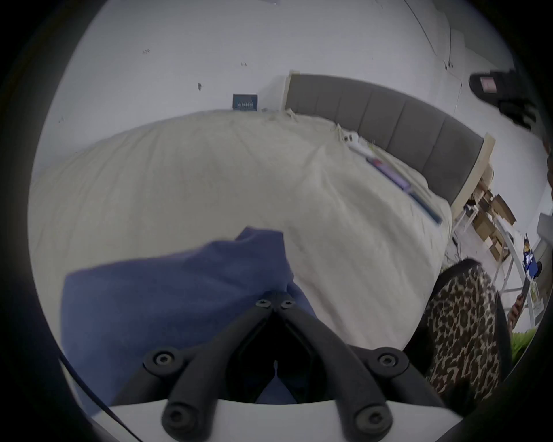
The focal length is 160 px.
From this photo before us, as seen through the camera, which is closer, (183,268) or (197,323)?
(197,323)

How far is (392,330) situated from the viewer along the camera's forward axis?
12.5 cm

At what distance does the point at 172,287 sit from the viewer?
11.7 centimetres

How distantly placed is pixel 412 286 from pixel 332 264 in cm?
13.6

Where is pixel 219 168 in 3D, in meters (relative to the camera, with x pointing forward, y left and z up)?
(0.281, 0.106, 0.099)

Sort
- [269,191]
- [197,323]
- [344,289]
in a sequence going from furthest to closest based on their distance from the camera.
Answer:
1. [269,191]
2. [344,289]
3. [197,323]

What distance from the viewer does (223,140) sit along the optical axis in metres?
0.388

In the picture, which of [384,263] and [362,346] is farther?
[384,263]

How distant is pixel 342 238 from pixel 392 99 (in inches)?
25.03

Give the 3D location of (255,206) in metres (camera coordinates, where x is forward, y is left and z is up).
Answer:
(0.227, 0.031, 0.022)

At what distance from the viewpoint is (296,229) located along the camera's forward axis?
20.9 centimetres

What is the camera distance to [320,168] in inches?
13.46

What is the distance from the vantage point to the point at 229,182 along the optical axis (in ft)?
0.841

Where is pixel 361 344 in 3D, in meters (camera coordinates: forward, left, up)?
(0.117, -0.083, -0.121)

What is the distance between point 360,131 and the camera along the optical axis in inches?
22.81

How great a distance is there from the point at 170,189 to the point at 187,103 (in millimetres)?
897

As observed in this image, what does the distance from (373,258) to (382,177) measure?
12.74 inches

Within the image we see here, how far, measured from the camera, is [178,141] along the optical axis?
36.0cm

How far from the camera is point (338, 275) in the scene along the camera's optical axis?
0.171 m

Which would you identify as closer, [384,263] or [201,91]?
[384,263]

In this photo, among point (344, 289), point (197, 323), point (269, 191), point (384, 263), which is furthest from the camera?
point (269, 191)

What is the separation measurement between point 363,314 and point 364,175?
13.58 inches

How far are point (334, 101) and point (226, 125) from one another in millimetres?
540
